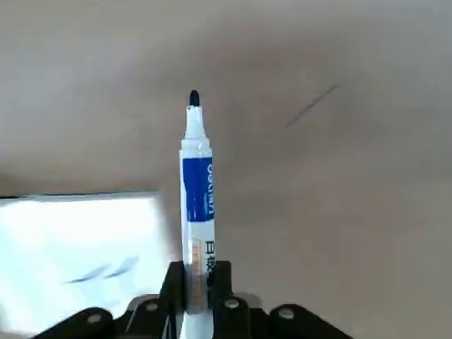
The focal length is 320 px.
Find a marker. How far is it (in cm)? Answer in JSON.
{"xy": [197, 204], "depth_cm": 13.1}
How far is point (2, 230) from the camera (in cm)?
35.8
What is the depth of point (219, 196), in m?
0.264
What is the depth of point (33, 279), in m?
0.379
